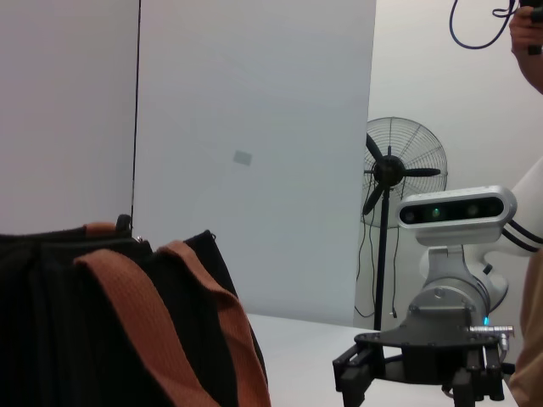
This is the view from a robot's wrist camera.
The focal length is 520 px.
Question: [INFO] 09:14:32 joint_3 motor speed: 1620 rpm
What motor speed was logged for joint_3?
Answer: The logged motor speed for joint_3 was 1620 rpm.

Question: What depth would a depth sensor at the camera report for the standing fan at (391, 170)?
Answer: 98 in

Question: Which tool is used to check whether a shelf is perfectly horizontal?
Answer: A spirit level

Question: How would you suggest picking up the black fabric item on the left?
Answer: Grip it by its straps and lift gently

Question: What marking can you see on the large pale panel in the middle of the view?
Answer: A small grey four-sided patch

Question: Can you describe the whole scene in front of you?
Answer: A black fabric bag with orange-brown straps is close by on the left, in front of a white surface and large pale panels. On the right is a white robot arm with a camera and a dark gripper, with a black fan behind it. Part of a person's hand shows at the upper right edge.

